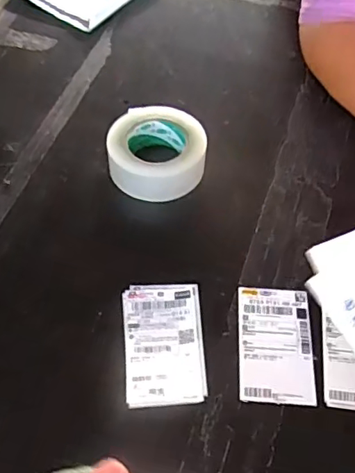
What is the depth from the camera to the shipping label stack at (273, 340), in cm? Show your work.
Opposite edges: (276, 288), (278, 404)
True span across the line of sight ≈ 12.9 cm
Span in the image = sqrt((278 - 276)^2 + (404 - 288)^2) = 116 px
Focal length ≈ 530 px
Depth = focal length * true span / span in the image = 530 * 12.9 / 116 = 58.9 cm
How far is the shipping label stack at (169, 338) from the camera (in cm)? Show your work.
Opposite edges: (162, 284), (167, 406)
True span across the line of sight ≈ 13.5 cm
Span in the image = sqrt((167 - 162)^2 + (406 - 284)^2) = 122 px
Depth = focal length * true span / span in the image = 530 * 13.5 / 122 = 58.6 cm
